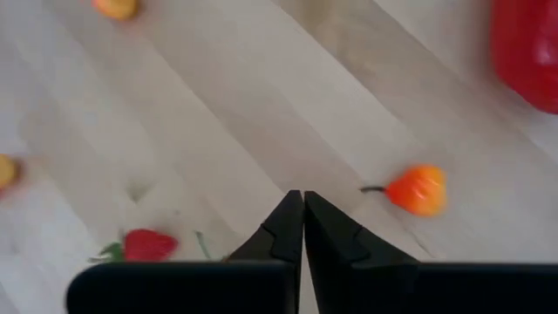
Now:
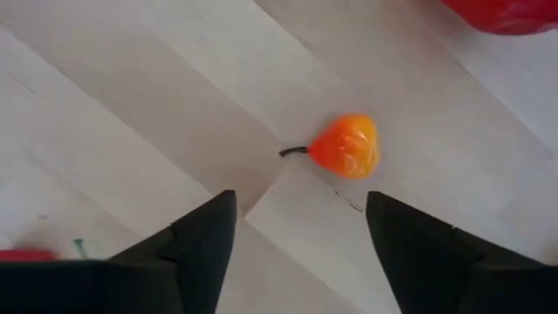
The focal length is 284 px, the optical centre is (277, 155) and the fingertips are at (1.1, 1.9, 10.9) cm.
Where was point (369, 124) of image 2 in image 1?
[440, 173]
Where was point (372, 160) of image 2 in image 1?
[441, 201]
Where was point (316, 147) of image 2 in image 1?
[392, 188]
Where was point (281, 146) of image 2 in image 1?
[361, 184]
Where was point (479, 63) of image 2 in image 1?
[543, 136]
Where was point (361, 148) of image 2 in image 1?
[432, 191]
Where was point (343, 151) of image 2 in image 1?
[417, 192]
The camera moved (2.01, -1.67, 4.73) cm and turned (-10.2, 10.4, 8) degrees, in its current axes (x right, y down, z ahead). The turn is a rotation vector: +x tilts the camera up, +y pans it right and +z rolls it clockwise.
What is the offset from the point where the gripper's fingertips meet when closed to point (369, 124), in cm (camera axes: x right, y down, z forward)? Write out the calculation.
In image 1: (440, 173)
Lens distortion: small
Corrected for the turn = (440, 173) rotated by (10.2, -10.4, -8) degrees = (376, 105)
Parallax in y = 105 - 124 = -19 px
Pixels from centre = 105 - 155 = -50 px
Depth = (focal length * move down - pixels from centre * move ahead) / parallax = (284 * (-1.67) - (-50) * 4.73) / (-19) = (-474.28 - (-236.5)) / (-19) = -237.78 / (-19) = 12.5 cm
Right of the camera = (x - centre x) * depth / focal length = (369 - 277) * 12.5 / 284 = 4.0 cm
Down from the camera = (y - centre y) * depth / focal length = (124 - 155) * 12.5 / 284 = -1.4 cm
Offset = (right, down, depth) - fingertips = (4.0, -1.4, 12.5) - (1.1, 1.9, 10.9) = (2.9, -3.3, 1.6) cm
Is that point where the fingertips would close? no
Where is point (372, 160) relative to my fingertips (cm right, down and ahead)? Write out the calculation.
In image 1: (441, 201)
Lens distortion: small
Corrected for the turn = (441, 201) rotated by (10.2, -10.4, -8) degrees = (378, 131)
Parallax in y = 131 - 160 = -29 px
Pixels from centre = 131 - 155 = -24 px
Depth = (focal length * move down - pixels from centre * move ahead) / parallax = (284 * (-1.67) - (-24) * 4.73) / (-29) = (-474.28 - (-113.52)) / (-29) = -360.76 / (-29) = 12.4 cm
Right of the camera = (x - centre x) * depth / focal length = (372 - 277) * 12.4 / 284 = 4.1 cm
Down from the camera = (y - centre y) * depth / focal length = (160 - 155) * 12.4 / 284 = 0.2 cm
Offset = (right, down, depth) - fingertips = (4.1, 0.2, 12.4) - (1.1, 1.9, 10.9) = (3.0, -1.7, 1.5) cm
Is that point where the fingertips would close? no
